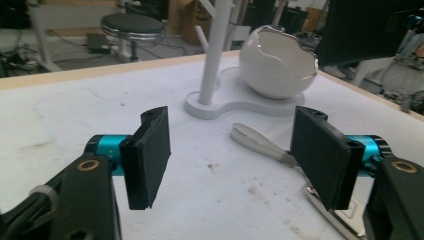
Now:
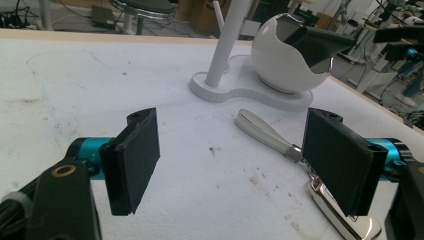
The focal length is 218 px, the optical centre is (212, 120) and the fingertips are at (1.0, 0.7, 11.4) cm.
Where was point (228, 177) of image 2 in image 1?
[228, 191]
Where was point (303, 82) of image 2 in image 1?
[291, 87]
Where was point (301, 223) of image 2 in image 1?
[300, 226]
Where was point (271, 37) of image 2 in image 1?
[255, 49]
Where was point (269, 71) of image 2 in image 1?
[258, 81]
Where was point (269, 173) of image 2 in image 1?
[266, 181]
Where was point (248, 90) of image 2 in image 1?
[240, 102]
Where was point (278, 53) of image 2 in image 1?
[262, 64]
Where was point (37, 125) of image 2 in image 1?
[49, 167]
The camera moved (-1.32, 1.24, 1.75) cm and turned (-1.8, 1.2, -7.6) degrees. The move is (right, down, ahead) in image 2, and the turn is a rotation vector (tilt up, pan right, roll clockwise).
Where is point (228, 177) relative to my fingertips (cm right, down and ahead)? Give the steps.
Match in image 1: (228, 191)
Lens distortion: small
Corrected for the turn = (228, 191) rotated by (1.8, -1.2, 7.6) degrees = (214, 185)
Parallax in x = 214 - 228 = -14 px
Pixels from centre = 214 - 212 = 2 px
Depth = (focal length * move right - pixels from centre * move ahead) / parallax = (218 * (-1.32) - 2 * 1.75) / (-14) = (-287.76 - 3.5) / (-14) = -291.26 / (-14) = 20.8 cm
Right of the camera = (x - centre x) * depth / focal length = (228 - 212) * 20.8 / 218 = 1.5 cm
Down from the camera = (y - centre y) * depth / focal length = (177 - 120) * 20.8 / 218 = 5.4 cm
From the fingertips = (right, down, depth) - fingertips = (1.5, 5.4, 20.8) - (1.0, 0.7, 11.4) = (0.5, 4.7, 9.4) cm
Between the fingers? no
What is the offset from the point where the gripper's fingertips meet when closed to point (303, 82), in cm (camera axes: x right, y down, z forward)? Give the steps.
Match in image 1: (291, 87)
Lens distortion: small
Corrected for the turn = (291, 87) rotated by (1.8, -1.2, 7.6) degrees = (290, 91)
Parallax in x = 290 - 303 = -13 px
Pixels from centre = 290 - 212 = 78 px
Depth = (focal length * move right - pixels from centre * move ahead) / parallax = (218 * (-1.32) - 78 * 1.75) / (-13) = (-287.76 - 136.5) / (-13) = -424.26 / (-13) = 32.6 cm
Right of the camera: about 13.8 cm
Down from the camera: about -5.7 cm
From the fingertips = (right, down, depth) - fingertips = (13.8, -5.7, 32.6) - (1.0, 0.7, 11.4) = (12.8, -6.4, 21.2) cm
Between the fingers? no
